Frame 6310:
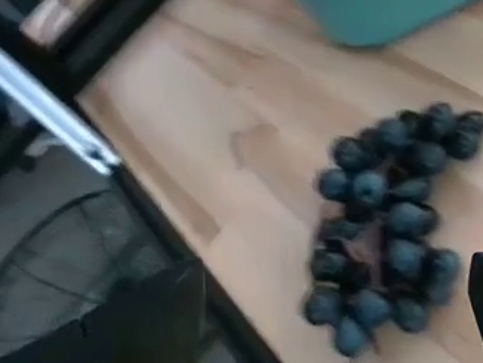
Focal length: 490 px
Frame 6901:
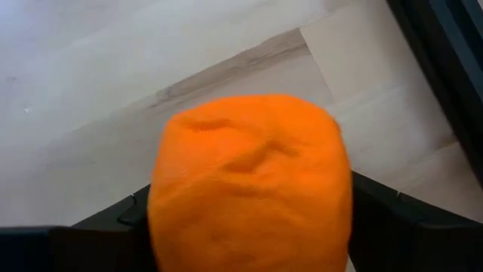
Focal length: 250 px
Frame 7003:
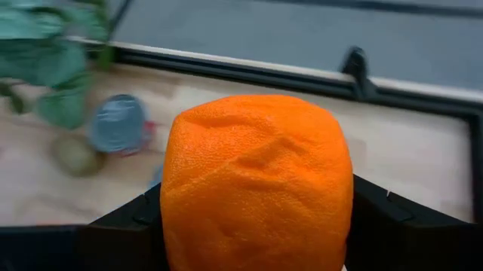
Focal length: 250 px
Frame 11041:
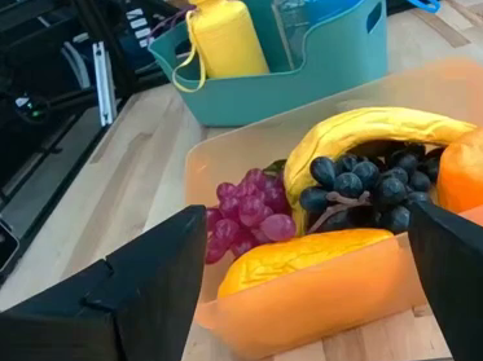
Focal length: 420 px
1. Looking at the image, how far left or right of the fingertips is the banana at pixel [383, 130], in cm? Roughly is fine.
Right: 6 cm
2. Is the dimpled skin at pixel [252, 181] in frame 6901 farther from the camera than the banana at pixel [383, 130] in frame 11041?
No
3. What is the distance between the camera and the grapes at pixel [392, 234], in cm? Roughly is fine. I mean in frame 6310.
23 cm
